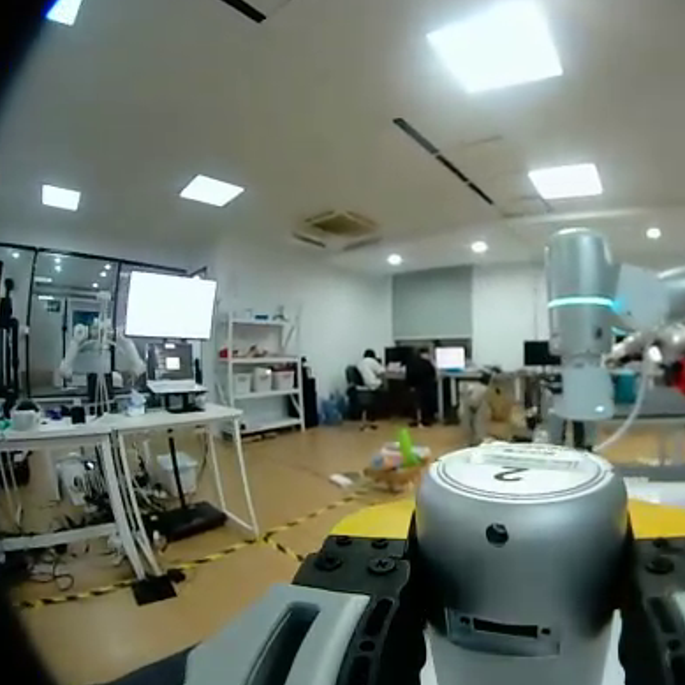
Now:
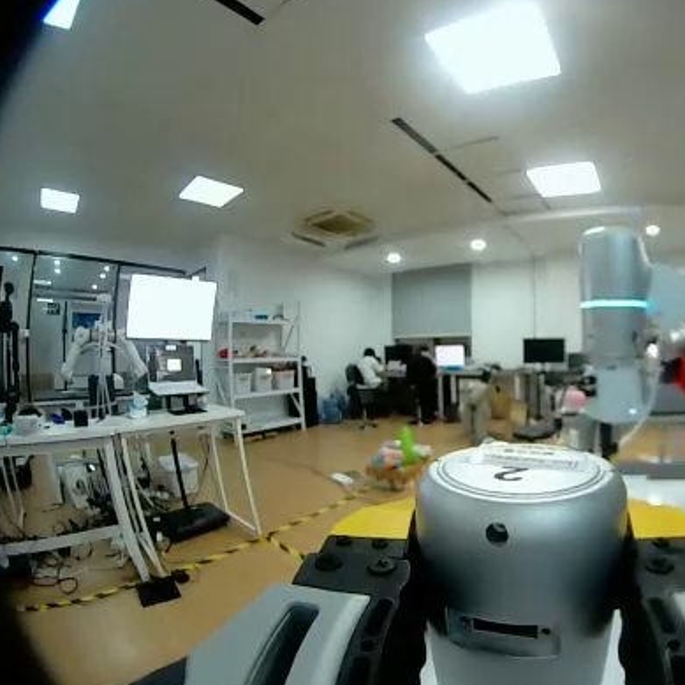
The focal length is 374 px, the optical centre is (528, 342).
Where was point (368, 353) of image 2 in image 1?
[369, 354]
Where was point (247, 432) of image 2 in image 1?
[246, 432]
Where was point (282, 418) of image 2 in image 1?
[281, 418]
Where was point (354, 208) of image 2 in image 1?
[356, 209]
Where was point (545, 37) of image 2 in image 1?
[546, 38]
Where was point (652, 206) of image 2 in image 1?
[652, 209]
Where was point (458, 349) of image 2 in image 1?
[459, 351]
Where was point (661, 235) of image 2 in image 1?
[662, 238]
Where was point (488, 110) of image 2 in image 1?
[490, 110]
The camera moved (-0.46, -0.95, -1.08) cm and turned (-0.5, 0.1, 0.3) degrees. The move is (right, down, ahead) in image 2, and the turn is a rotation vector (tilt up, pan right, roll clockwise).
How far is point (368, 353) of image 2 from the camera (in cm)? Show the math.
In image 1: (369, 354)
Lens distortion: too large to triangulate
Depth ~ 571.4 cm
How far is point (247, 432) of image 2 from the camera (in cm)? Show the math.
In image 1: (246, 432)
Lens distortion: too large to triangulate
Depth ~ 342.1 cm
